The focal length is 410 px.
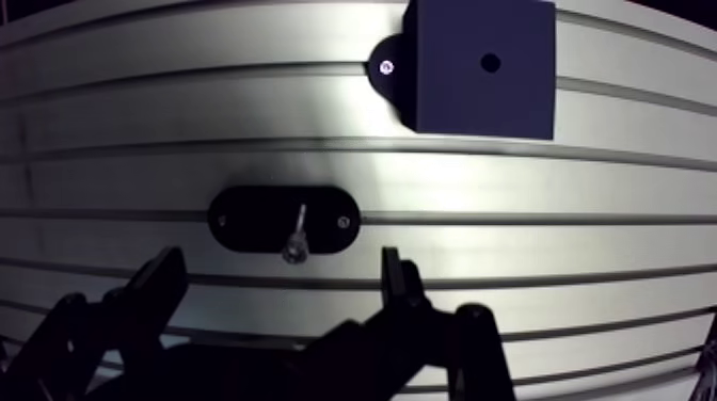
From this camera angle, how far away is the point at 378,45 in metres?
0.240

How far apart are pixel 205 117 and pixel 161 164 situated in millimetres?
49

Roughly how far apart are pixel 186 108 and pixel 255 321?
16.6cm

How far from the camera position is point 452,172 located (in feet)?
0.881

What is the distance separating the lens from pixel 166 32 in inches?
9.59

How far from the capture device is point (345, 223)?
0.877ft

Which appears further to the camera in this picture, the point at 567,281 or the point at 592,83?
the point at 567,281

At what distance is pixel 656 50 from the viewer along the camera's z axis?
0.238 metres

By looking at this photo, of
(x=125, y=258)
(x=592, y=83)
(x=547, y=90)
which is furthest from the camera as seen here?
(x=125, y=258)

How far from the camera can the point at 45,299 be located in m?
0.303

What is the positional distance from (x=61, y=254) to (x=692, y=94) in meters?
0.559

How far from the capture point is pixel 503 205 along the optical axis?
274 mm

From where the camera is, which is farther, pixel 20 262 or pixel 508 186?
pixel 20 262

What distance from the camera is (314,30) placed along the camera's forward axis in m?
0.245

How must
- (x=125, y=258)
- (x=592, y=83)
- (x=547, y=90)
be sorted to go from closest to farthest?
(x=547, y=90), (x=592, y=83), (x=125, y=258)

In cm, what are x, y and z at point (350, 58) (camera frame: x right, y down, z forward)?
(-0.2, -9.8, 24.9)

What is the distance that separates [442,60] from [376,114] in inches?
3.19

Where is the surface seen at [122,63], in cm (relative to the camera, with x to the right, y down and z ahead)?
(-16.9, -10.8, 24.8)

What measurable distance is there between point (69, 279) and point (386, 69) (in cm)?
31.4

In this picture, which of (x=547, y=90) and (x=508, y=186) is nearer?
(x=547, y=90)

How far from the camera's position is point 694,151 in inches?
10.16

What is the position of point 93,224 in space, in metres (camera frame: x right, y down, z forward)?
(-0.211, 0.010, 0.282)

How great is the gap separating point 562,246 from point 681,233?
133mm
